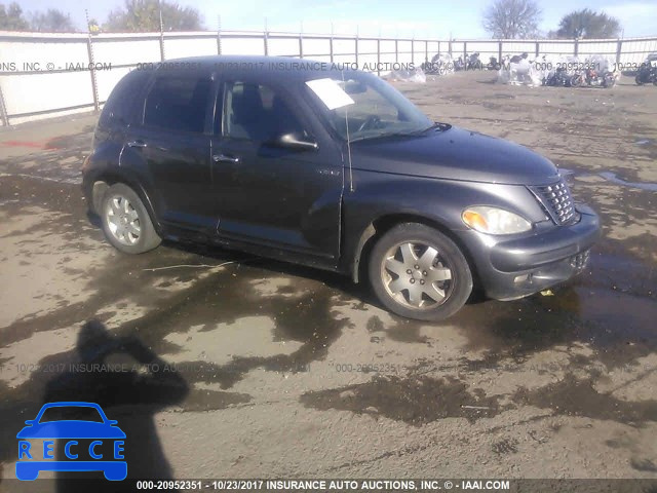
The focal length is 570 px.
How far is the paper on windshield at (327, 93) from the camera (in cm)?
460.2
